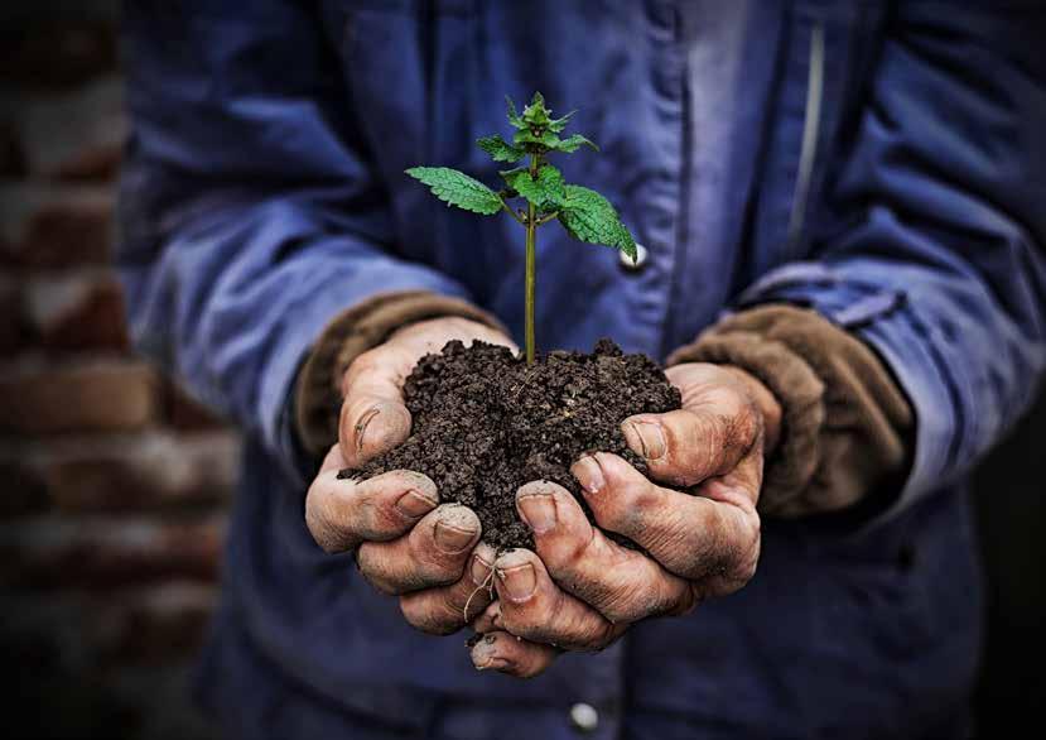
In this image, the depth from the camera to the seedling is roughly 55 centimeters.
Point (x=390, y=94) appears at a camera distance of 71 centimeters.
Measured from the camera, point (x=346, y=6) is 70 centimeters away.
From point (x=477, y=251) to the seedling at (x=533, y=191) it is 20 centimeters.
